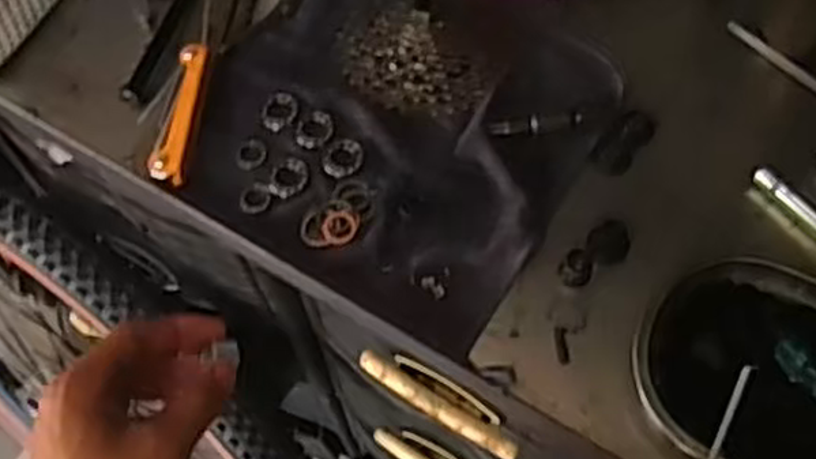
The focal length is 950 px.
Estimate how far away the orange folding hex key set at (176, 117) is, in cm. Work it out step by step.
Edge pixels: (196, 43), (162, 184)
Actual size ~ 10.6 cm
Apparent size = sqrt((196 - 162)**2 + (184 - 43)**2) = 145 px
Distance from the camera = focal length * actual size / apparent size = 950 * 10.6 / 145 = 69.4 cm
